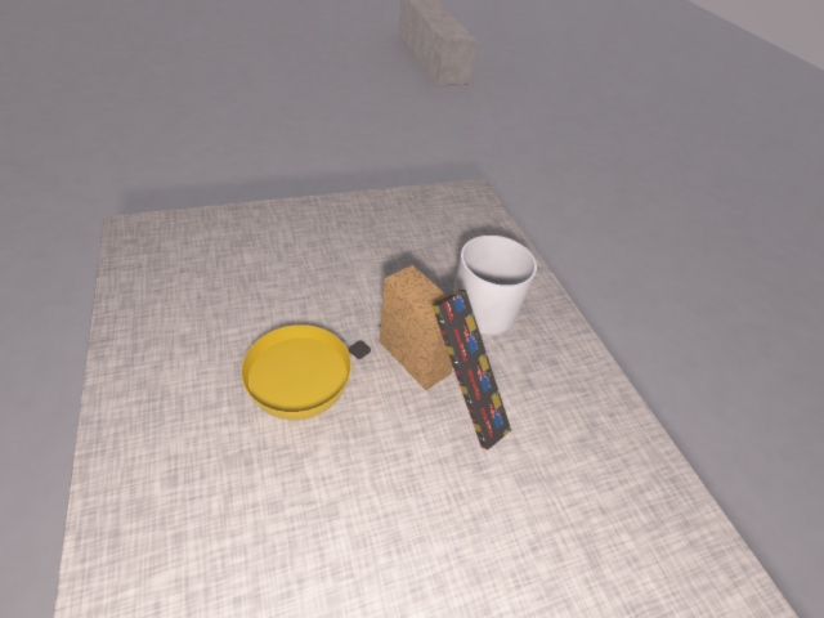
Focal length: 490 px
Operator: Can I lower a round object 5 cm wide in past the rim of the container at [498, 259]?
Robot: Yes.
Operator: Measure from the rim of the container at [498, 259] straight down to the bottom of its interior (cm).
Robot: 10 cm.
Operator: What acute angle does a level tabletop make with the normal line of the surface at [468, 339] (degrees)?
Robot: 39°.
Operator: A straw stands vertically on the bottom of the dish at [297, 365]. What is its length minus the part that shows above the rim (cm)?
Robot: 2 cm.
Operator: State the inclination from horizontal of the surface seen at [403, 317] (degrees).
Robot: 90°.
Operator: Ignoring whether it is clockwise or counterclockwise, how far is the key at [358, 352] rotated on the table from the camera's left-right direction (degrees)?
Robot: 44°.
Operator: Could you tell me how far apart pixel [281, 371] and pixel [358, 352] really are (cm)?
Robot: 10 cm.
